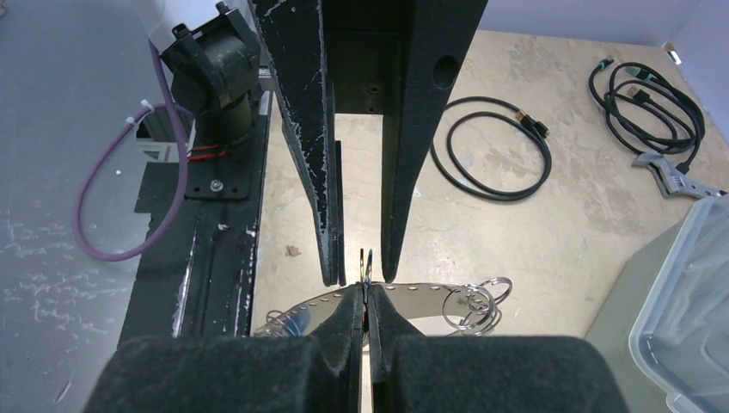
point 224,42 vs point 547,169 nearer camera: Point 224,42
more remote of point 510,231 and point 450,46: Point 510,231
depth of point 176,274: 37 centimetres
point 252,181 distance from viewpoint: 43 centimetres
